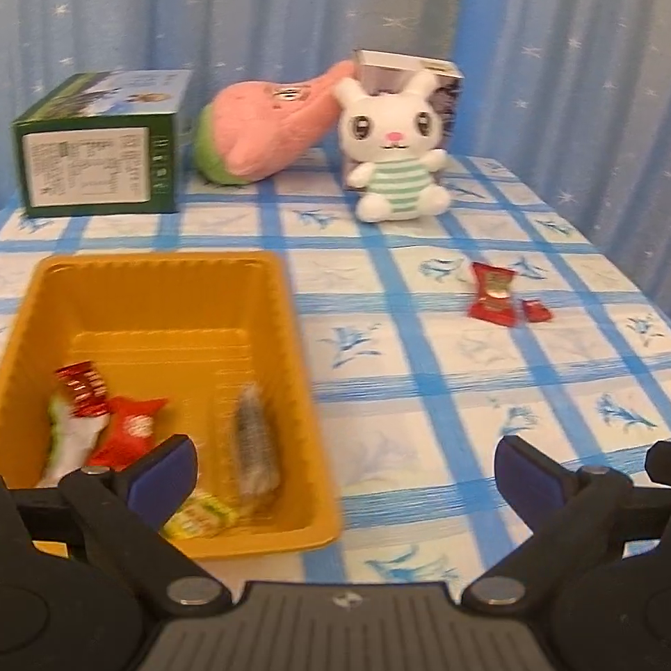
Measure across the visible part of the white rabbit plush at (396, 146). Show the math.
True size: about 12.0 cm
Edge pixels: (344, 152), (440, 141)
Size in pixels = sqrt((440 - 344)^2 + (152 - 141)^2) = 97 px
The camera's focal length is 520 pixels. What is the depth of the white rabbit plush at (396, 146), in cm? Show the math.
Distance from the camera = focal length * true size / size in pixels = 520 * 12.0 / 97 = 64.3 cm
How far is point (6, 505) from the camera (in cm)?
7.3
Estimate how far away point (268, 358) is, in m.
0.391
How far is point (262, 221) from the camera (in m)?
0.615
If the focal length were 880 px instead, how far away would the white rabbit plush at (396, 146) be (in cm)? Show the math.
Distance from the camera = focal length * true size / size in pixels = 880 * 12.0 / 97 = 108.9 cm
